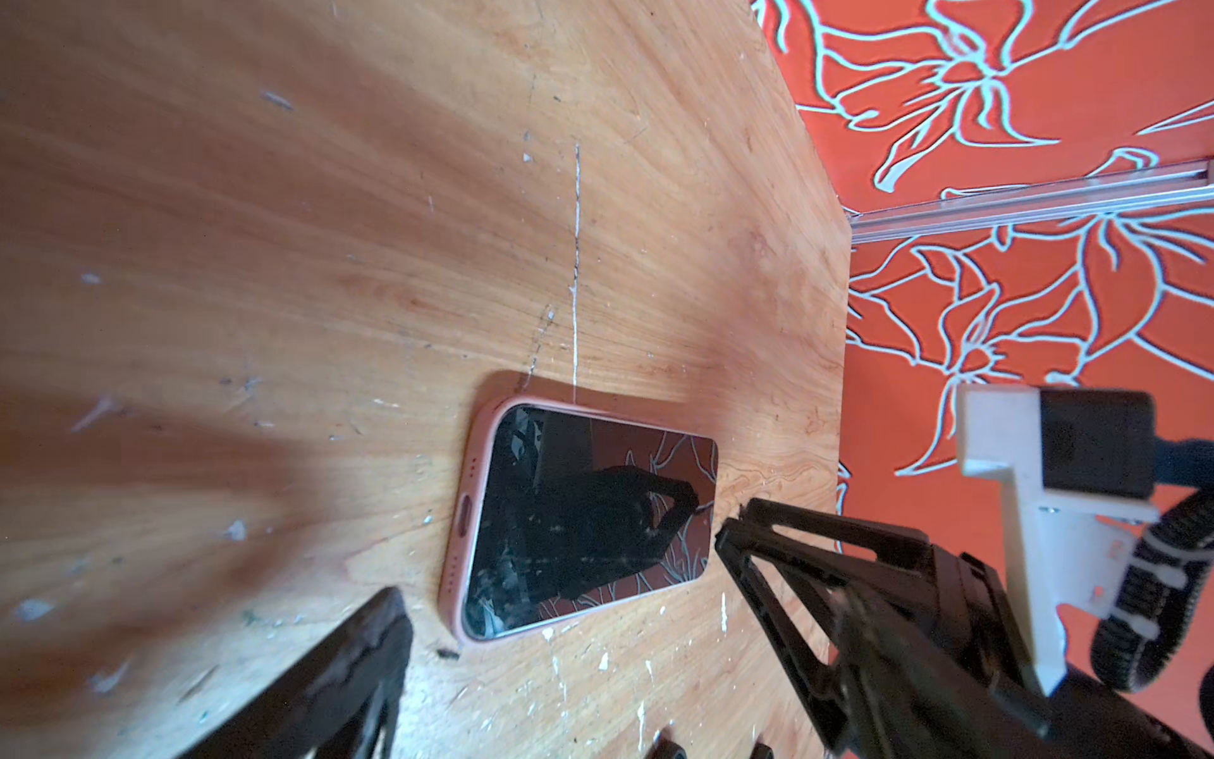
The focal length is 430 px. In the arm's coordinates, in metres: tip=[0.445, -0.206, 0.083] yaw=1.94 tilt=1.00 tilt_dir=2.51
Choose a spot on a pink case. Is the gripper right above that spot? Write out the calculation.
Pink case: at (463, 519)
Spot straight below the gripper: (460, 546)
Offset right in the image ~ 0.003 m
Offset up in the image ~ 0.006 m
Image right, in the arm's axes = (cos(yaw), sin(yaw)) = (cos(1.94), sin(1.94)) = (-0.361, 0.933)
Image up, in the arm's axes = (-sin(yaw), cos(yaw)) = (-0.933, -0.361)
Move = offset right * image right + offset up * image up = 0.003 * (-0.361, 0.933) + 0.006 * (-0.933, -0.361) = (-0.007, 0.001) m
Target = tip + move = (0.445, -0.206) + (-0.007, 0.001) = (0.438, -0.205) m
Distance to move = sqrt((-0.007)**2 + 0.001**2) = 0.007 m
Lined up (within 0.02 m)? 0.007 < 0.02, so yes
